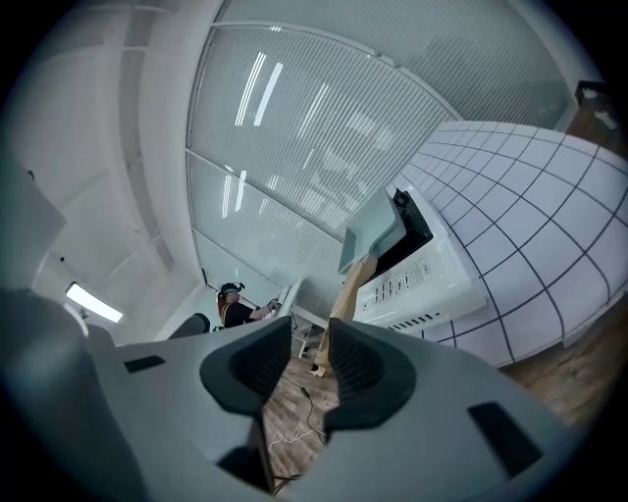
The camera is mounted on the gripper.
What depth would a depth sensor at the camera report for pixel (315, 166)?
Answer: 32.6 inches, roughly.
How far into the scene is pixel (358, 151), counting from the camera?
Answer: Estimated at 27.5 inches.
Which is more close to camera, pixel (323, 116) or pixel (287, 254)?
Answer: That would be pixel (323, 116).
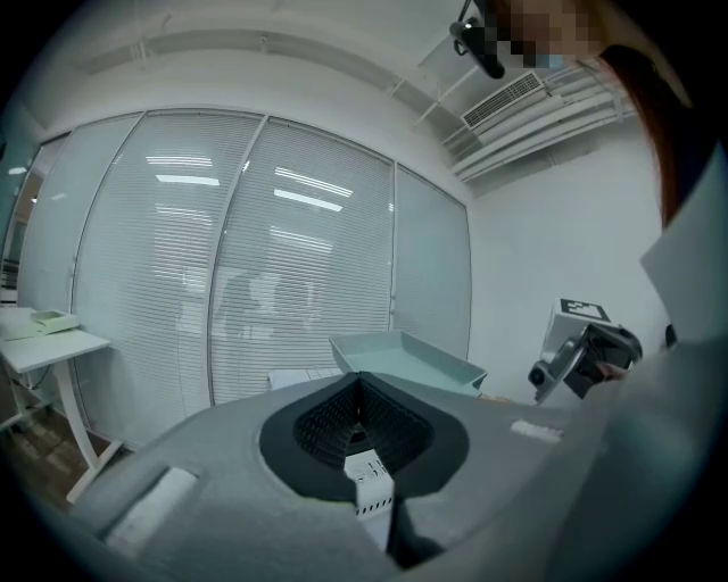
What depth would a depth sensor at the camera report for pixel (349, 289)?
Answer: 40.2 inches, roughly.
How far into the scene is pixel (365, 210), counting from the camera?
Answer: Estimated at 43.5 inches.
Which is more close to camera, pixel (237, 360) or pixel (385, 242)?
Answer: That would be pixel (237, 360).
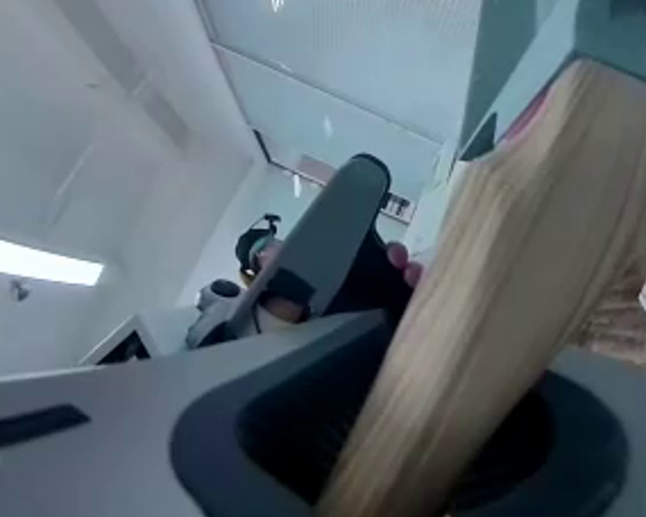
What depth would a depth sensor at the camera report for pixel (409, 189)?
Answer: 101.9 inches, roughly.
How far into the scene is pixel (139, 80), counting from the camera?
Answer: Estimated at 109.9 inches.
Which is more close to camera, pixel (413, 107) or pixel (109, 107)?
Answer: That would be pixel (413, 107).
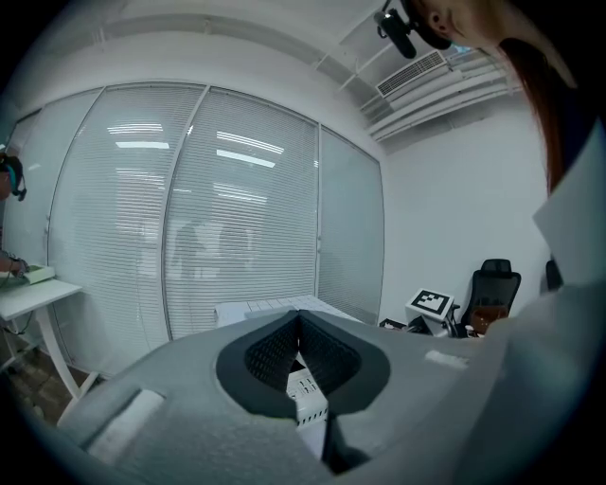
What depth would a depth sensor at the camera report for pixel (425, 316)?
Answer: 6.2 inches, roughly.
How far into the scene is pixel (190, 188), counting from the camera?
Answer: Estimated at 27.9 inches.
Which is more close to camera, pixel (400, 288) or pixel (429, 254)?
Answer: That would be pixel (429, 254).
